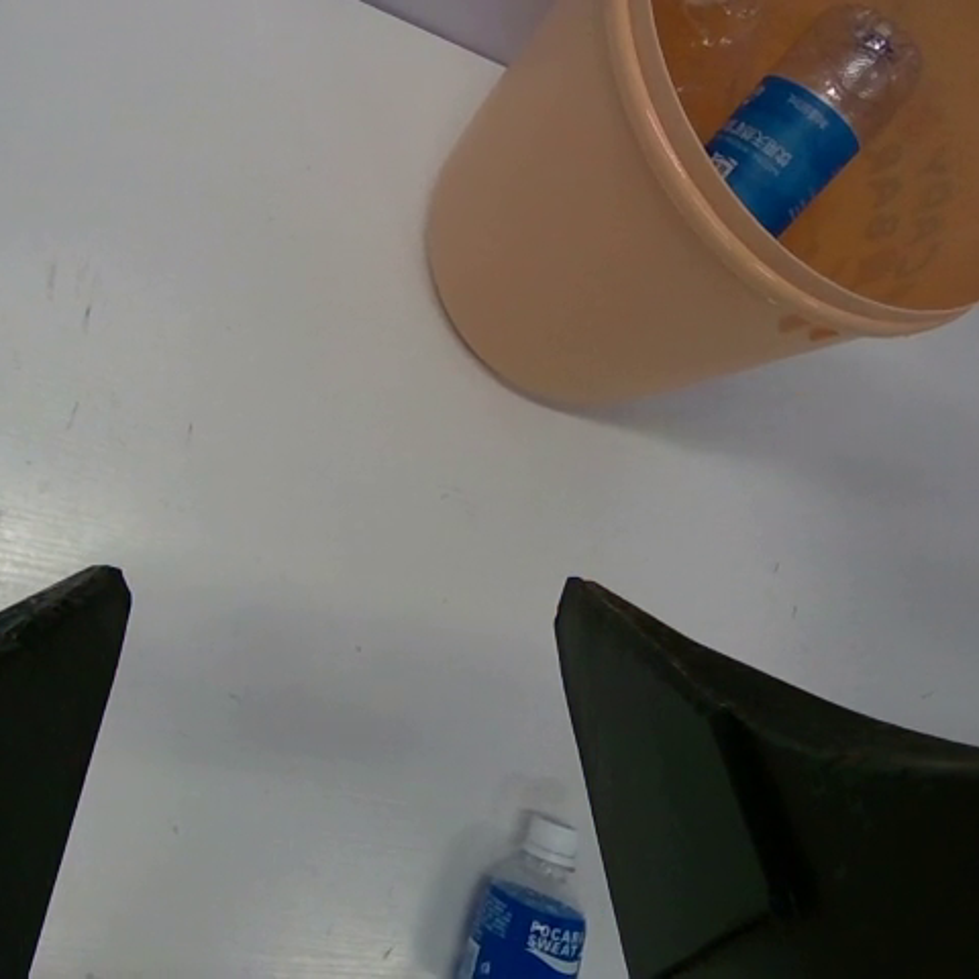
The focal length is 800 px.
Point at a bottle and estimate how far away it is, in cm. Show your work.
Pixel: (845, 80)
Opposite edges: (773, 70), (858, 152)
Size in the image = √((858 − 773)² + (152 − 70)²) = 118 px
Actual size ≈ 6.0 cm
Depth = focal length × actual size / size in the image = 800 × 6.0 / 118 = 40.7 cm
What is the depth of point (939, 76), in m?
0.393
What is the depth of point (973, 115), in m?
0.384
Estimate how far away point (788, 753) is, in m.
0.069
